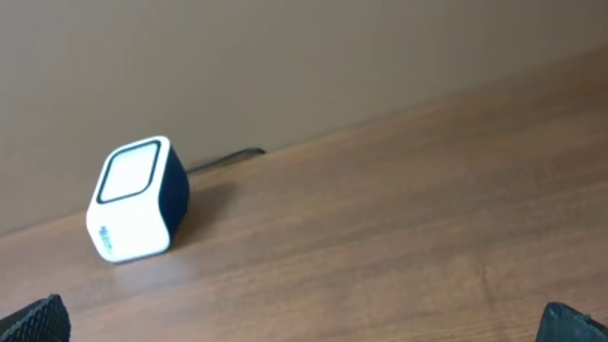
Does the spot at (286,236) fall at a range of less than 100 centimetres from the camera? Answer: Yep.
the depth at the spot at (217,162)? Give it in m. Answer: Estimated at 0.665 metres.
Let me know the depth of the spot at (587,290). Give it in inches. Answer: About 12.0 inches from the camera.
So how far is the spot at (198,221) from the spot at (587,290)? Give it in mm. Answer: The distance is about 390 millimetres.
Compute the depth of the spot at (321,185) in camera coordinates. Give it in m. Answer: About 0.534 metres.
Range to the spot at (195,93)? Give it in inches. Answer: About 24.3 inches.
